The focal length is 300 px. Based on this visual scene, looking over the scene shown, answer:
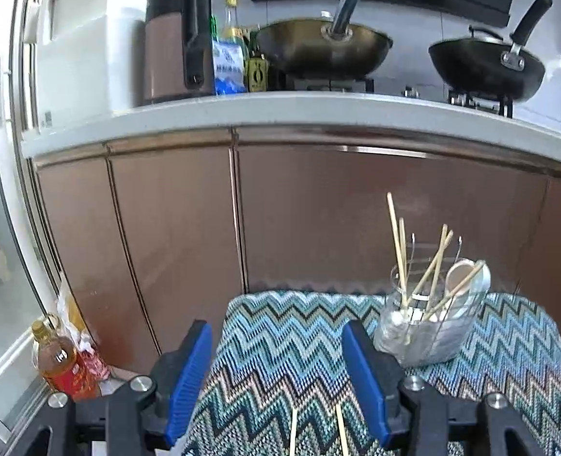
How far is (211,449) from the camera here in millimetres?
251

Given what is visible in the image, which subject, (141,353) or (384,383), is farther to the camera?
(141,353)

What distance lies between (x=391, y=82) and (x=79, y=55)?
0.882m

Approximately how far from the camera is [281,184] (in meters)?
0.458

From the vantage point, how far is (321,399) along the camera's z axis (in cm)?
31.7

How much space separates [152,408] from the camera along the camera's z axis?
0.066m

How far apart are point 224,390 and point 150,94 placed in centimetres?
50.0

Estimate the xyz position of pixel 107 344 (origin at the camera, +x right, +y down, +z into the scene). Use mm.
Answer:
(-518, 340, 728)

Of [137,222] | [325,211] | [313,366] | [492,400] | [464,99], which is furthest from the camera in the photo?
[464,99]

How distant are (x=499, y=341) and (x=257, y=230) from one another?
447mm

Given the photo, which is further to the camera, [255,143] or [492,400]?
[255,143]

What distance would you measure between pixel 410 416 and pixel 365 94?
1.416 feet

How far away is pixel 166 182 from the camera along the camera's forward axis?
1.596ft

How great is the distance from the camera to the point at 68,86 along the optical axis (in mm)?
433

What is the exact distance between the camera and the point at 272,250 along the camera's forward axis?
0.509m

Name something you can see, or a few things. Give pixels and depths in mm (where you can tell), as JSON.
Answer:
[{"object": "white counter", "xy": [283, 110], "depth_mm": 405}, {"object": "zigzag-patterned cloth", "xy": [283, 348], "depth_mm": 399}, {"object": "oil bottle", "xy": [61, 361], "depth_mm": 591}, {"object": "clear glass holder", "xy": [433, 321]}]

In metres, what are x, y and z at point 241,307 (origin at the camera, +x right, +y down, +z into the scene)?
(-0.065, 0.132, 0.480)

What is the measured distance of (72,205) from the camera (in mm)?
541
